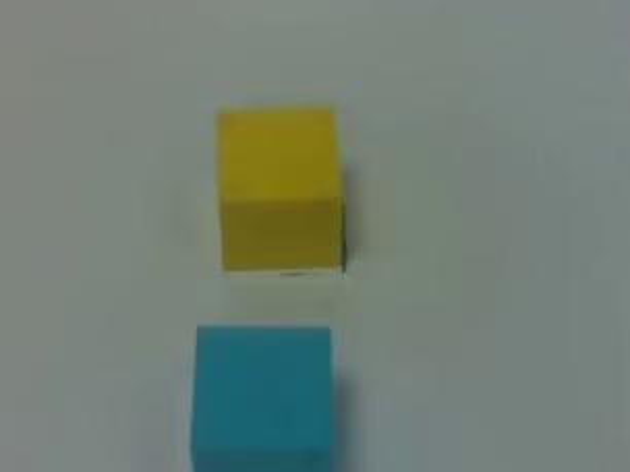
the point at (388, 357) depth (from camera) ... 16 inches
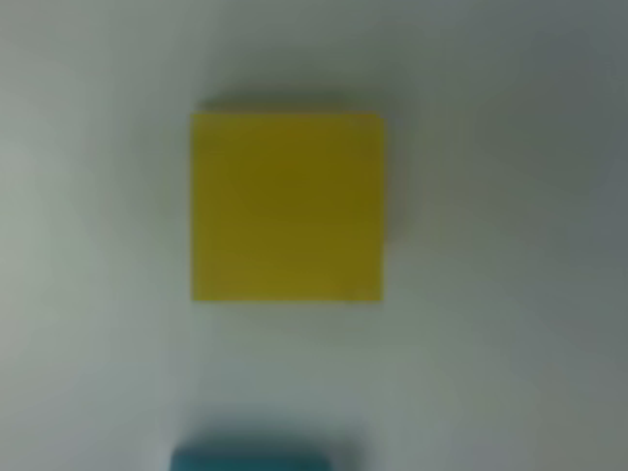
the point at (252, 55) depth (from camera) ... 11 inches
